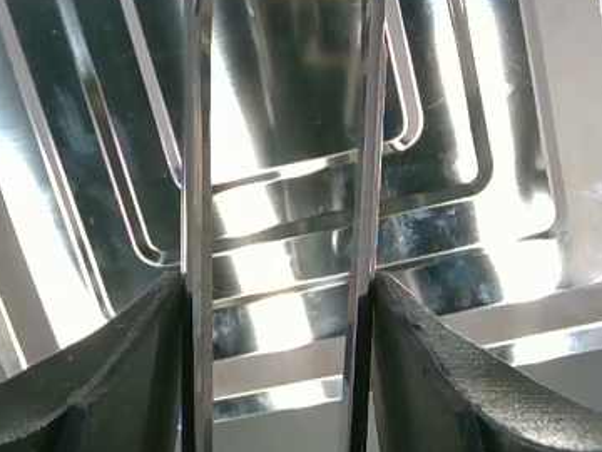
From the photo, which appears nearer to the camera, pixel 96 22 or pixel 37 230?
pixel 96 22

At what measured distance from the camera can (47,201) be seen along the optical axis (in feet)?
0.790

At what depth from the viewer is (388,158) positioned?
230mm

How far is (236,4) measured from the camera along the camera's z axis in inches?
8.55

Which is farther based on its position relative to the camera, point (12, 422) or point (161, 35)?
point (161, 35)

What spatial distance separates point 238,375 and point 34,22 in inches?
5.86

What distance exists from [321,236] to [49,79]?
112mm

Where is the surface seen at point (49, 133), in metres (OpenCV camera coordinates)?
(-0.091, -0.034, 0.233)

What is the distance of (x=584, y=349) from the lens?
237 millimetres

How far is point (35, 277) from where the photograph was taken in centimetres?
24.9

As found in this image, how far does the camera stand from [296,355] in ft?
0.830

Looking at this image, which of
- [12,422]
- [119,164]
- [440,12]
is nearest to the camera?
[12,422]

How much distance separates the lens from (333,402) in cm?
26.0

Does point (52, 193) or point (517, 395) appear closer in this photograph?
point (517, 395)

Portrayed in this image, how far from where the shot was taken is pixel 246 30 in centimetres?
22.0

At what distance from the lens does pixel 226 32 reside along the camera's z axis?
0.723ft

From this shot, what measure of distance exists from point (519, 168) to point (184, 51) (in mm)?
123

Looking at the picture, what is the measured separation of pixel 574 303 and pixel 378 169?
8.7 centimetres

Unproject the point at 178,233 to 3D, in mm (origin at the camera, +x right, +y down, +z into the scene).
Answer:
(-46, 3, 244)

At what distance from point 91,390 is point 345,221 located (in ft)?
0.534

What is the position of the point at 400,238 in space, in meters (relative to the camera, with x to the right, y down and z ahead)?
(0.036, 0.004, 0.239)

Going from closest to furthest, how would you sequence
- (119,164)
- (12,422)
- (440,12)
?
(12,422)
(440,12)
(119,164)

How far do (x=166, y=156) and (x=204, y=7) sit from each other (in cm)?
5.4
